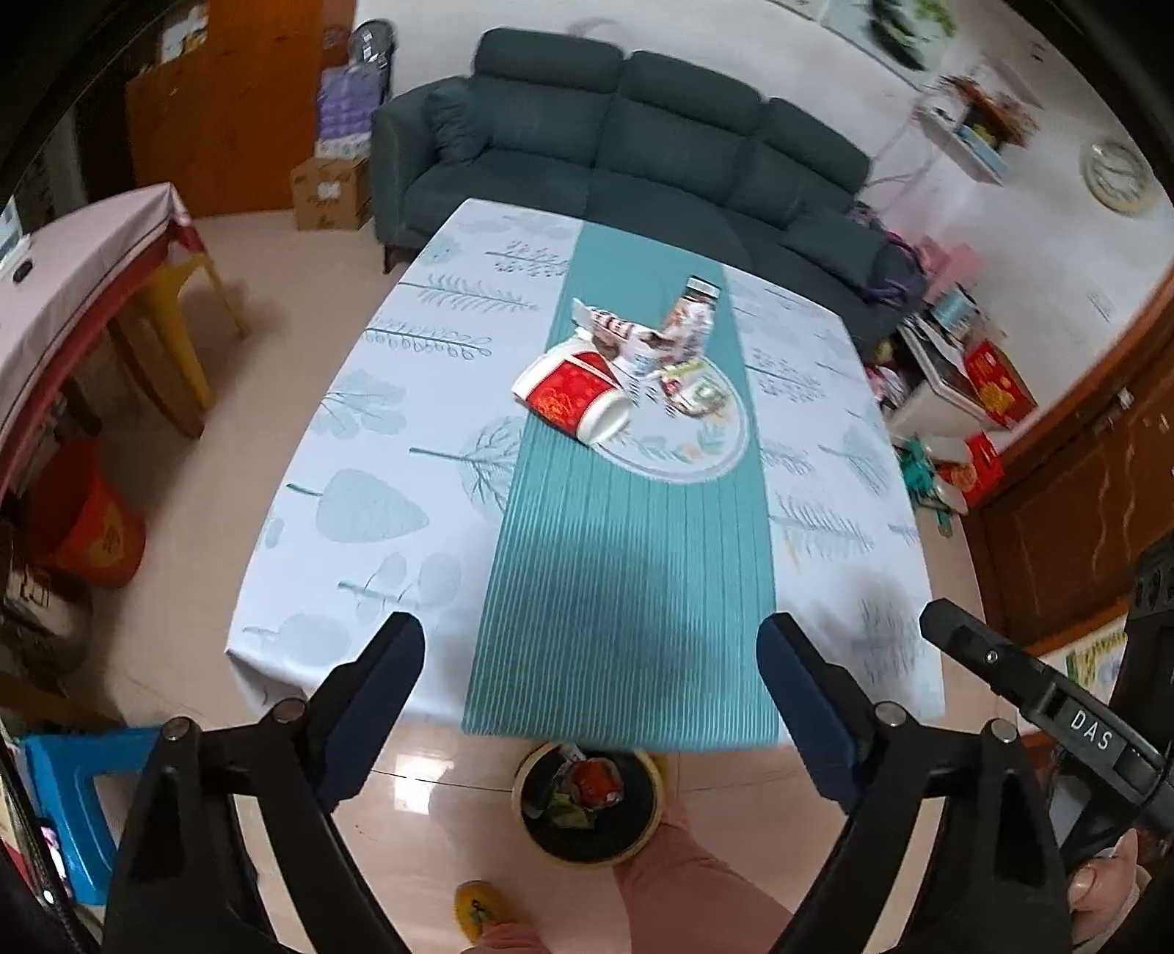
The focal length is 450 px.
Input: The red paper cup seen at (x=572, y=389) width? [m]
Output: About 0.090m.
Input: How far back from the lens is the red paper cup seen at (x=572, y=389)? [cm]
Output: About 35.0cm.
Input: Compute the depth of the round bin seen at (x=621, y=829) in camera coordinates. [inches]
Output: About 24.5in.
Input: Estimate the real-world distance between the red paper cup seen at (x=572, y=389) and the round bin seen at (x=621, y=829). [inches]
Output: About 28.0in.
